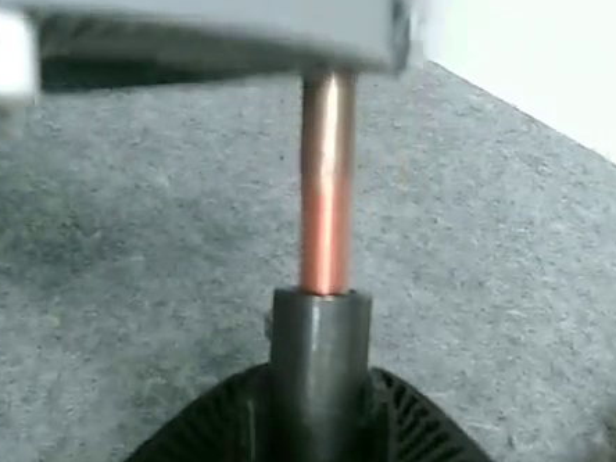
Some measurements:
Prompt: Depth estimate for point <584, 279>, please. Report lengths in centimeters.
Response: Roughly 33.7cm.

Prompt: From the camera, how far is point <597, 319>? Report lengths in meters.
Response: Roughly 0.315m.

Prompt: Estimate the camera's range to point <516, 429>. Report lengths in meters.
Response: Roughly 0.255m.

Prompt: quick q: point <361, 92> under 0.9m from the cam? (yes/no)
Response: Yes.

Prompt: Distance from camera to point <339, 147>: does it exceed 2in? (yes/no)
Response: Yes.

